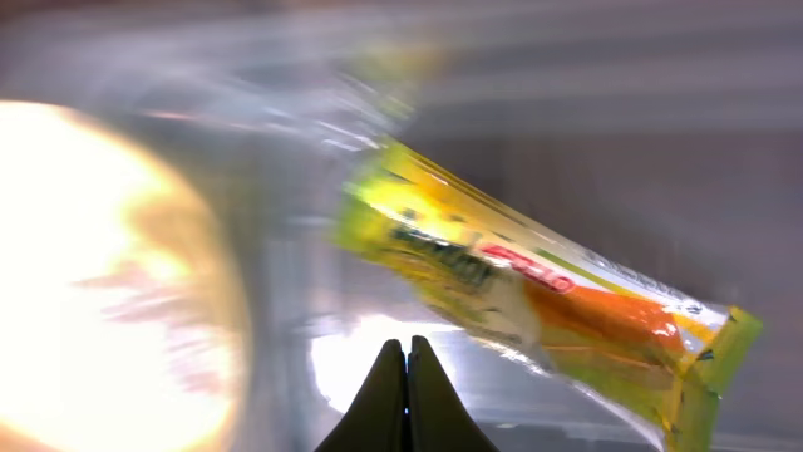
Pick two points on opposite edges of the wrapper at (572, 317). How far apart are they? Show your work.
Real span ≈ 15.6 cm
Endpoints: (344, 207), (723, 390)
Span in the image = √((723 - 344)² + (390 - 207)²) = 421 px
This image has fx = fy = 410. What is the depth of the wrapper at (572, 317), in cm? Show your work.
Distance from the camera = focal length · real span / span in the image = 410 · 15.6 / 421 = 15.2 cm
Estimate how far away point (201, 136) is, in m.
0.175
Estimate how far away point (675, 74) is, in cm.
14.0
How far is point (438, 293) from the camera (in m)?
0.161
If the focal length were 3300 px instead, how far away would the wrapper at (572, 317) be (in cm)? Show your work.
Distance from the camera = focal length · real span / span in the image = 3300 · 15.6 / 421 = 122.3 cm
